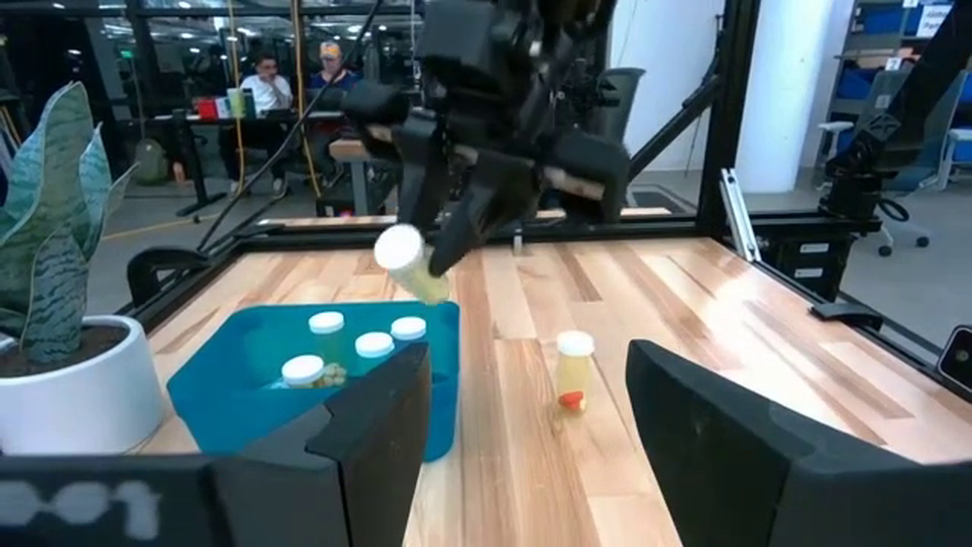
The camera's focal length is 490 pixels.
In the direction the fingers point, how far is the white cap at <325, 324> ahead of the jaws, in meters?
Around 0.253 m.
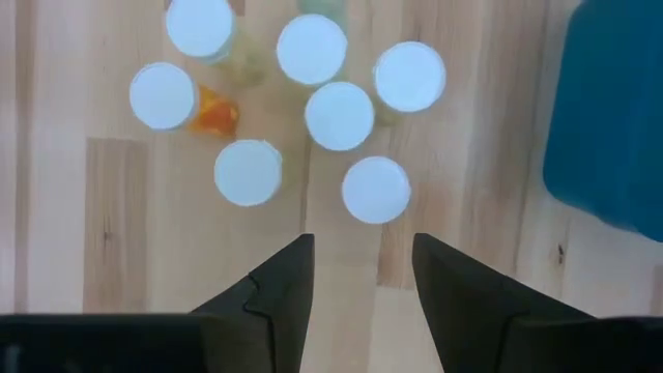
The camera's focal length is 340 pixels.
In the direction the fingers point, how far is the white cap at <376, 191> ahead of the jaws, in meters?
Around 0.025 m.
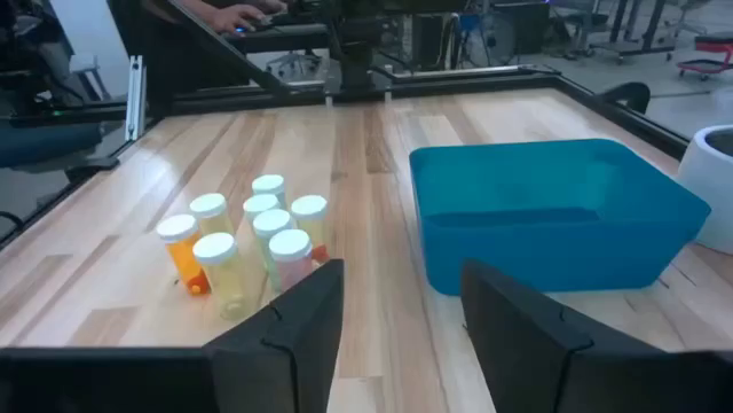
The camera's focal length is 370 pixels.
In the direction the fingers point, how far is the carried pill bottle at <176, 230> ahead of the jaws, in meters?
Around 0.144 m.
